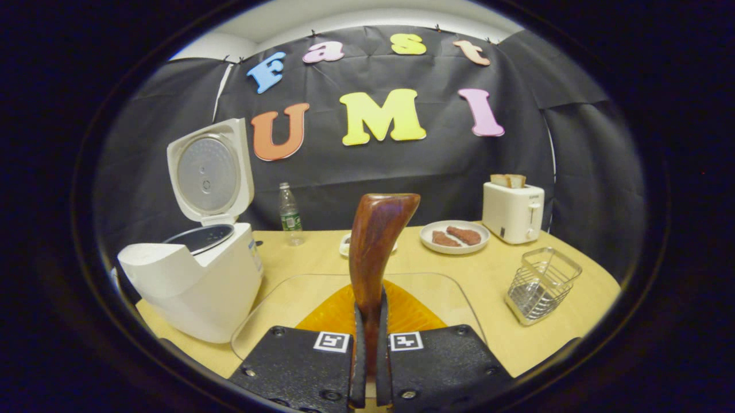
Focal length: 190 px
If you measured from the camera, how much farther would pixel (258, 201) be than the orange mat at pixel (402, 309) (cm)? about 67.5 cm
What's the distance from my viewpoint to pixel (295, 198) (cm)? about 75.8 cm
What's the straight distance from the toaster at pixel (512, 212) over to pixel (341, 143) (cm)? about 68.0 cm
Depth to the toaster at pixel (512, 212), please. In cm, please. about 36.5 cm
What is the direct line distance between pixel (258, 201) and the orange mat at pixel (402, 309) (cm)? about 86.9 cm
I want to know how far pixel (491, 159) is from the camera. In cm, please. about 64.1 cm
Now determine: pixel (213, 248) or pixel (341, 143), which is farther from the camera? pixel (341, 143)
